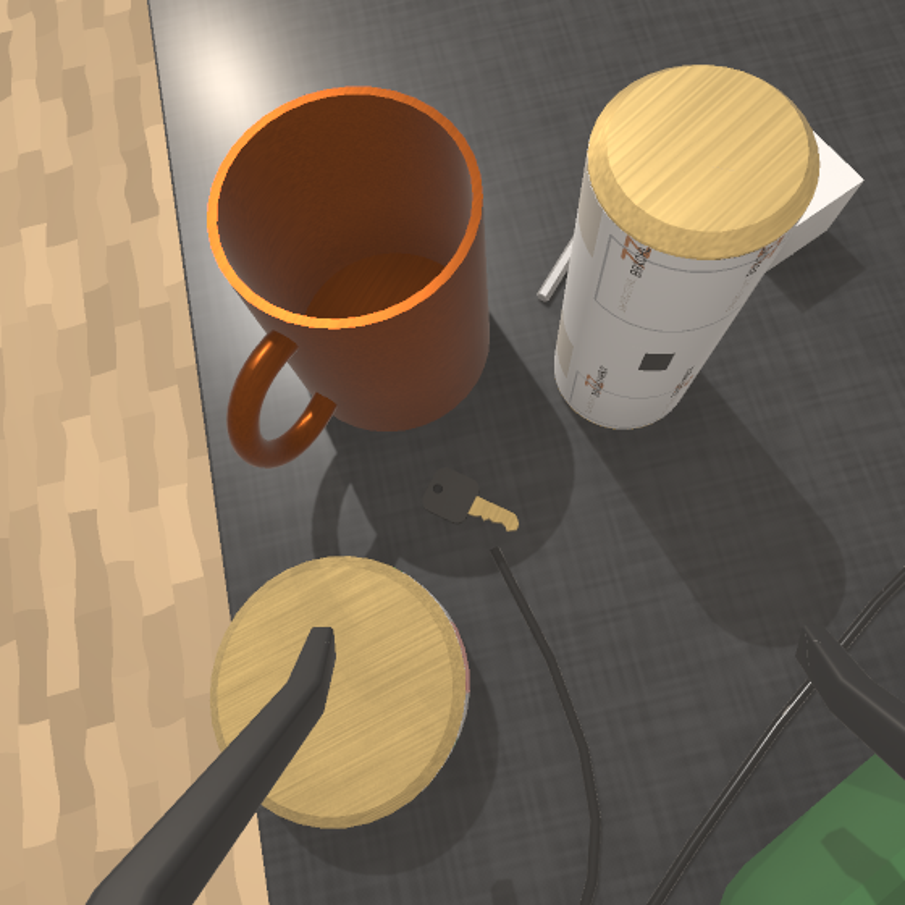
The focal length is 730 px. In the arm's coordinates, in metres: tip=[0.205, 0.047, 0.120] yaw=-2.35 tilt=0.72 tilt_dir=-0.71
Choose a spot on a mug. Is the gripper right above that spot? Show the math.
Mug: at (348, 248)
Spot straight below the gripper: (542, 650)
Offset right in the image ~ -0.075 m
Offset up in the image ~ 0.161 m
Image right, in the arm's axes = (cos(yaw), sin(yaw)) = (cos(-2.35), sin(-2.35)) = (-0.703, -0.711)
Image up, in the arm's axes = (-sin(yaw), cos(yaw)) = (0.711, -0.703)
Move = offset right * image right + offset up * image up = -0.075 * (-0.703, -0.711) + 0.161 * (0.711, -0.703) = (0.167, -0.060) m
New position = tip + move = (0.205, 0.047) + (0.167, -0.060) = (0.372, -0.013) m
Length of the move = sqrt(0.167**2 + (-0.060)**2) = 0.177 m
Lined up (within 0.02 m)? 0.177 >= 0.02, so no
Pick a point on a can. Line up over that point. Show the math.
Can: at (370, 694)
Spot straight below the gripper: (542, 650)
Offset right in the image ~ -0.057 m
Offset up in the image ~ -0.014 m
Image right, in the arm's axes = (cos(yaw), sin(yaw)) = (cos(-2.35), sin(-2.35)) = (-0.703, -0.711)
Image up, in the arm's axes = (-sin(yaw), cos(yaw)) = (0.711, -0.703)
Move = offset right * image right + offset up * image up = -0.057 * (-0.703, -0.711) + (-0.014) * (0.711, -0.703) = (0.030, 0.050) m
New position = tip + move = (0.205, 0.047) + (0.030, 0.050) = (0.235, 0.097) m
Length of the move = sqrt(0.030**2 + 0.050**2) = 0.058 m
Lined up already (within 0.02 m)? 0.058 >= 0.02, so no
